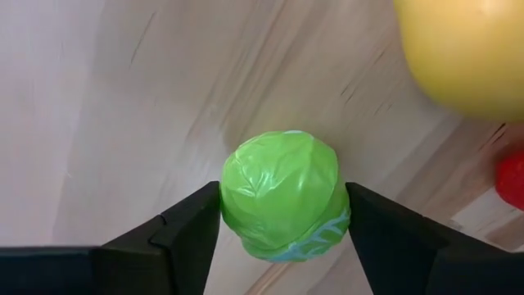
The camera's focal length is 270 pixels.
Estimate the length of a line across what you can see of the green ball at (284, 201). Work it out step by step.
Real size ≈ 4.5 cm
Opposite edges: (282, 131), (287, 262)
Size in the image = √((287 − 282)² + (262 − 131)²) = 131 px
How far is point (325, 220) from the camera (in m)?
0.09
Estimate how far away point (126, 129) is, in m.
0.12
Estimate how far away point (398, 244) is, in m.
0.07
